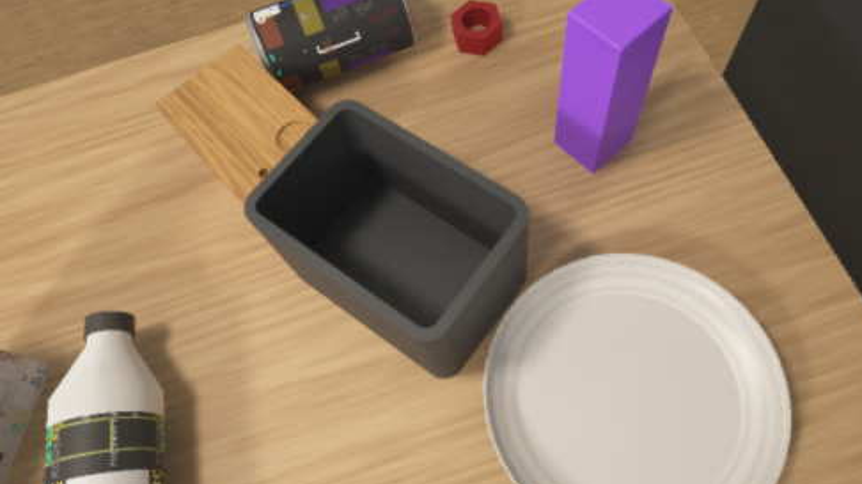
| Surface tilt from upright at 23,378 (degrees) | 0 |
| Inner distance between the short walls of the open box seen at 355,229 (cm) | 13 |
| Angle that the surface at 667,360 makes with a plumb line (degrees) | 90 |
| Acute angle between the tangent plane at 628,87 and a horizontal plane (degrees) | 90 |
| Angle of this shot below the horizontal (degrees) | 65 |
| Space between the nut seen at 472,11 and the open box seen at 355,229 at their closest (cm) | 13 |
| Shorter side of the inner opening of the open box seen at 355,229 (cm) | 9 |
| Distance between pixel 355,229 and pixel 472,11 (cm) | 21 |
